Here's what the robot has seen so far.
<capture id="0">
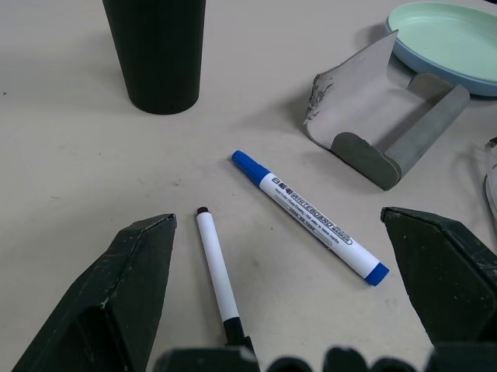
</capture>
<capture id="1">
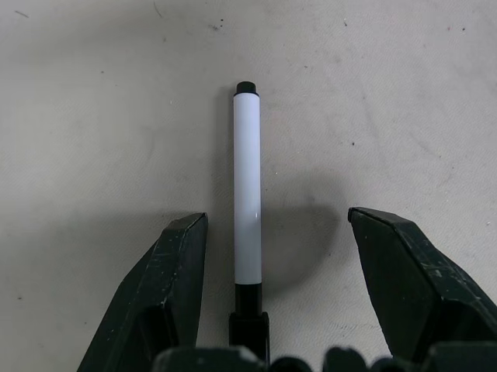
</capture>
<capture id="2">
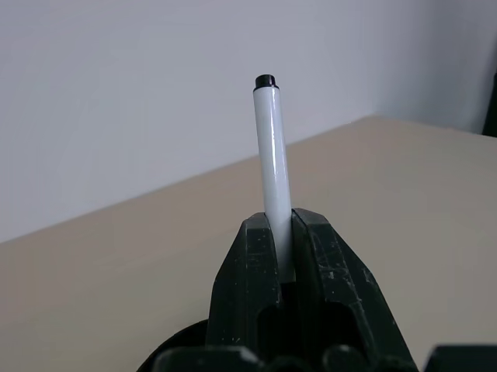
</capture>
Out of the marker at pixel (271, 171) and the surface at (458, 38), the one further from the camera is the surface at (458, 38).
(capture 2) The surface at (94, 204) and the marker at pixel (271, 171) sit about 48.9 centimetres from each other.
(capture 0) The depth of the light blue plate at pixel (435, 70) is 28.1 centimetres.
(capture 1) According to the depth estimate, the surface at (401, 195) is 11.4 centimetres from the camera.
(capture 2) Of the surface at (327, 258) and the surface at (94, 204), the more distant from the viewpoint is the surface at (94, 204).
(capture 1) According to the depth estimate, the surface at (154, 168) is 11.0 centimetres from the camera.
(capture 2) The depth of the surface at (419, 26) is 77.8 centimetres.
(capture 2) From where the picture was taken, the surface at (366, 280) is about 6.4 centimetres away.
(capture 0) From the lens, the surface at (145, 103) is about 21.1 centimetres away.
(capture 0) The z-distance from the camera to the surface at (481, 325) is 6.2 centimetres.
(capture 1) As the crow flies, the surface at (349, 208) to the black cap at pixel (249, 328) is 5.1 centimetres.
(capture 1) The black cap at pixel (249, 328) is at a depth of 9.6 centimetres.
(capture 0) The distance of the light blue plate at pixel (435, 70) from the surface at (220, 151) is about 22.4 centimetres.
